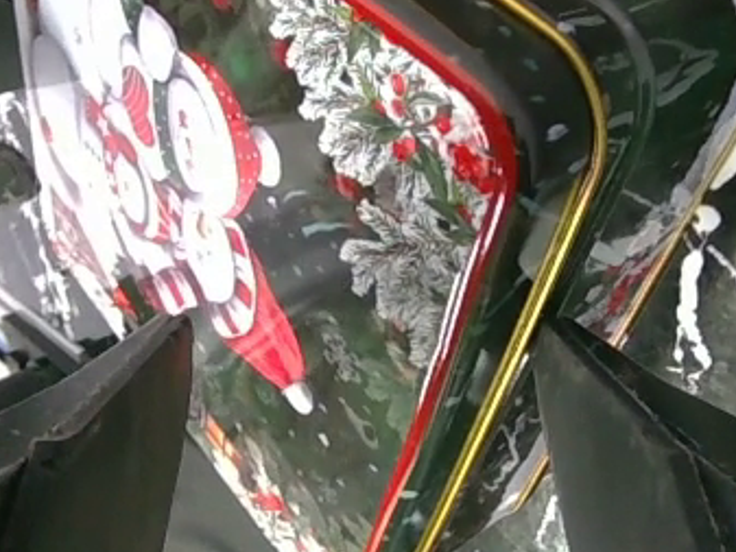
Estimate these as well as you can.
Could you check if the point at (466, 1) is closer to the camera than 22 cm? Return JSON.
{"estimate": true}
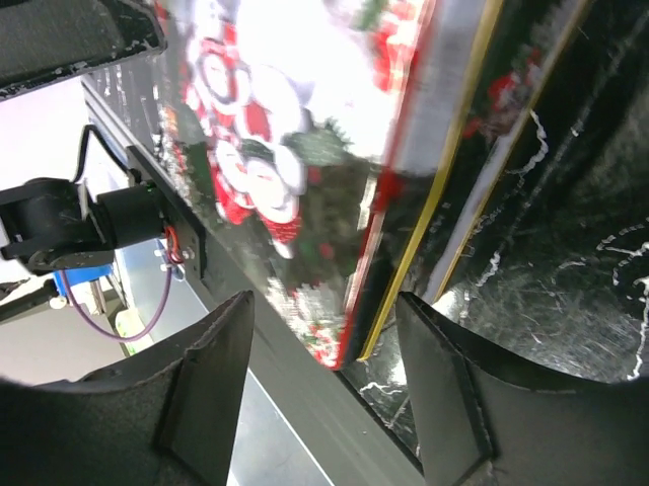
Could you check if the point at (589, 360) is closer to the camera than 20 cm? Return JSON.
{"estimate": true}
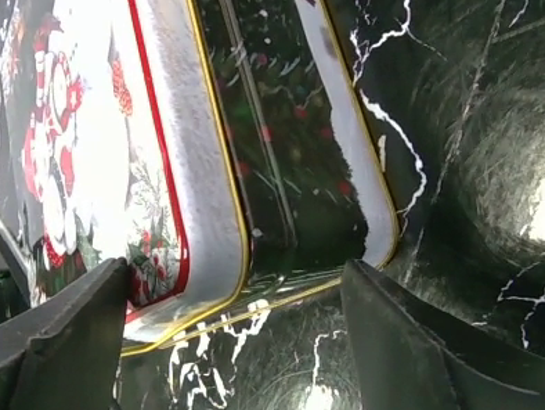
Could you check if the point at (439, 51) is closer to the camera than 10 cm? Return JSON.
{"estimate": false}
